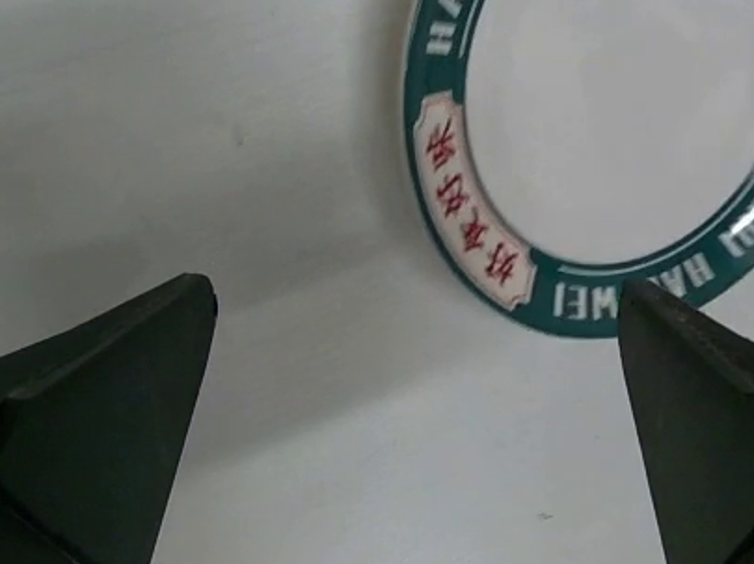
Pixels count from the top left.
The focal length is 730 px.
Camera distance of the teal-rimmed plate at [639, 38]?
0.239 m
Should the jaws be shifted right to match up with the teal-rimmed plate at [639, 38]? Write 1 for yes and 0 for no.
1
